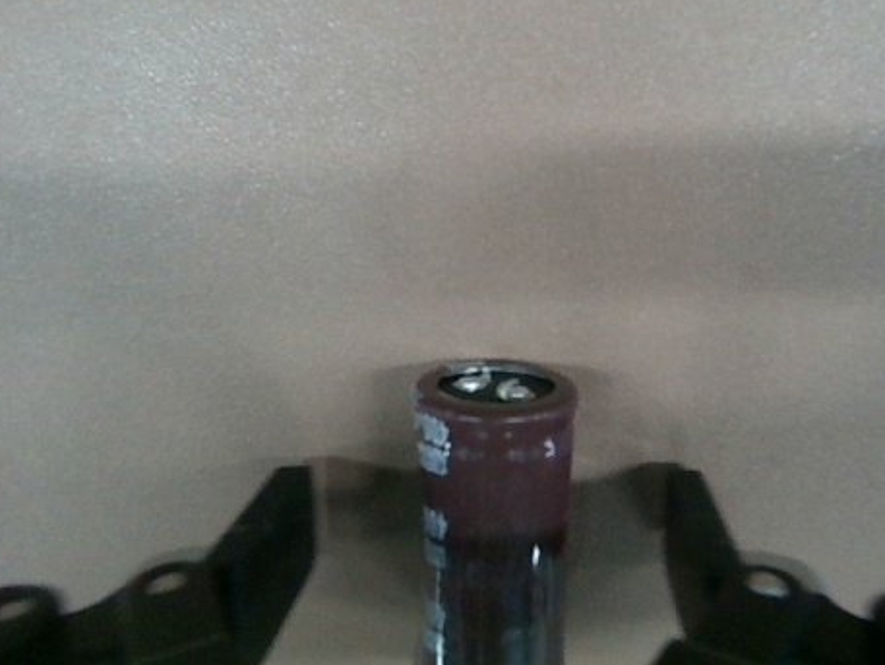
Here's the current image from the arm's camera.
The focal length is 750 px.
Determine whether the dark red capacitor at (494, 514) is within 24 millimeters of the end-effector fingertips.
Nope

